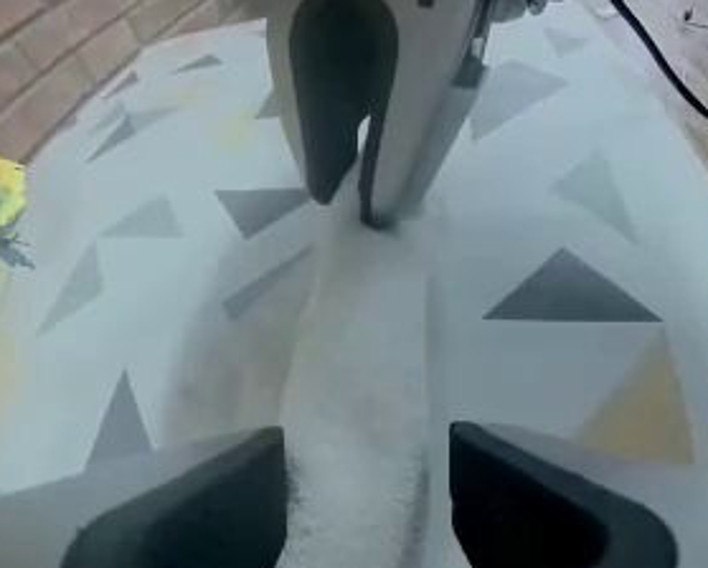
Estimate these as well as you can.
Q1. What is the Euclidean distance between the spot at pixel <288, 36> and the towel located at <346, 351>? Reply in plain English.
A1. I'd say 129 millimeters.

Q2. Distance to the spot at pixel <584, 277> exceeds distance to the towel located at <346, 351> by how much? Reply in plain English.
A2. It's 37 millimeters deeper.

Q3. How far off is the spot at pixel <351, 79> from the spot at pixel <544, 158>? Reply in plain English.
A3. Straight line: 130 millimeters.

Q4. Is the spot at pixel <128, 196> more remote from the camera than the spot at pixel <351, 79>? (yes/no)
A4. yes

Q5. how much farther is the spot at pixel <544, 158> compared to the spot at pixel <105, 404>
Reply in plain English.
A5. The spot at pixel <544, 158> sits 39 millimeters further back.

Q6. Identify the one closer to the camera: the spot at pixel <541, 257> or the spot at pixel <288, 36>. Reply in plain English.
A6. The spot at pixel <288, 36>, I think.

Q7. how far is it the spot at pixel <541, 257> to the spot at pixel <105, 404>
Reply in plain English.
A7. About 228 millimeters, straight-line.

